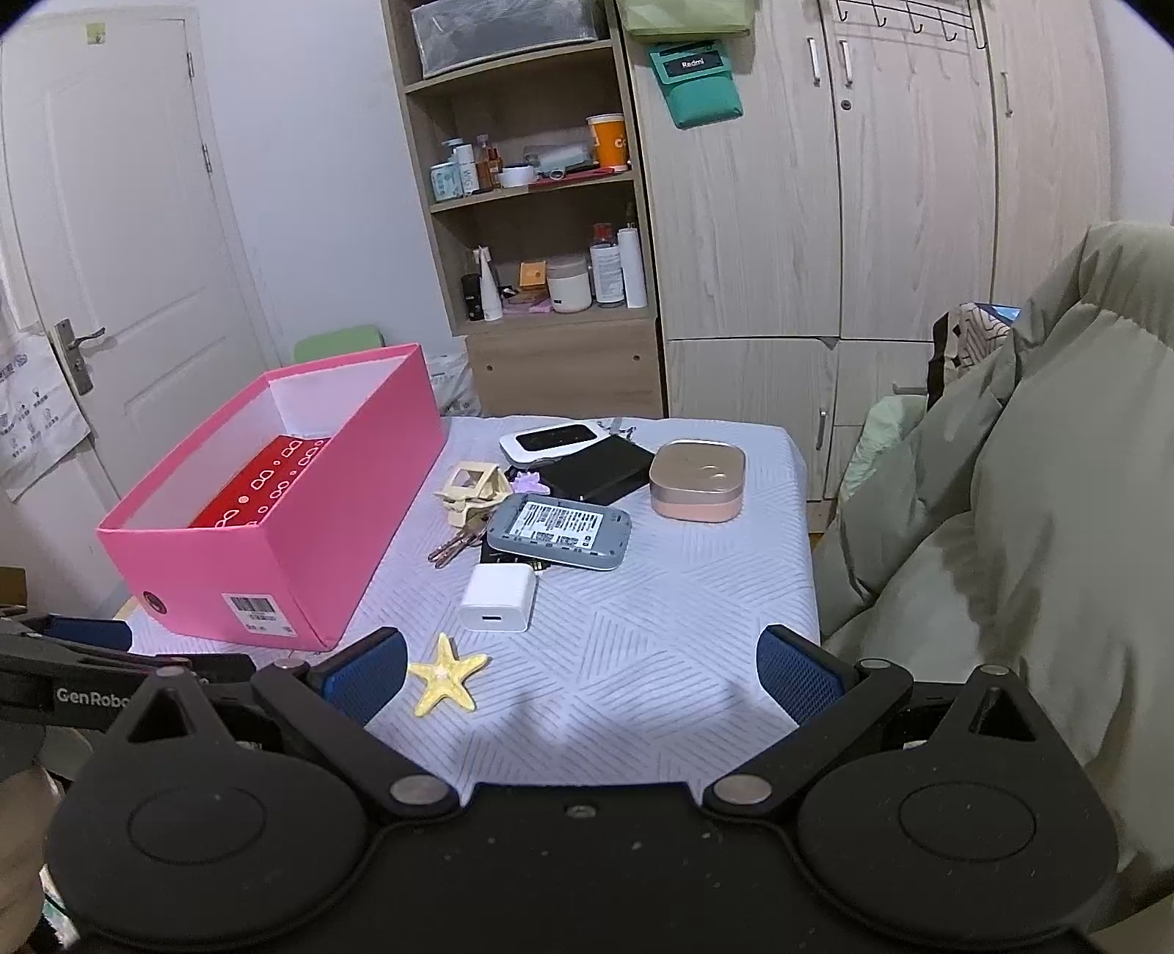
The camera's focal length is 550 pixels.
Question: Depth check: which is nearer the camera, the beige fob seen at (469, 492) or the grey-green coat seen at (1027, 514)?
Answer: the grey-green coat

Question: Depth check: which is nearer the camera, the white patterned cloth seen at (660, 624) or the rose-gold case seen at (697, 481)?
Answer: the white patterned cloth

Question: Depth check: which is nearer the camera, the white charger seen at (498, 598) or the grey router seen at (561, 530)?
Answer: the white charger

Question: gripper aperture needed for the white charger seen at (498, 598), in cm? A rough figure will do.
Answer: 5 centimeters

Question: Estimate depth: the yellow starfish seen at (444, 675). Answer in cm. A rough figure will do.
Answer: 30 centimeters

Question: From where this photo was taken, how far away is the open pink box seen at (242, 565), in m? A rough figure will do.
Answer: 0.29 meters

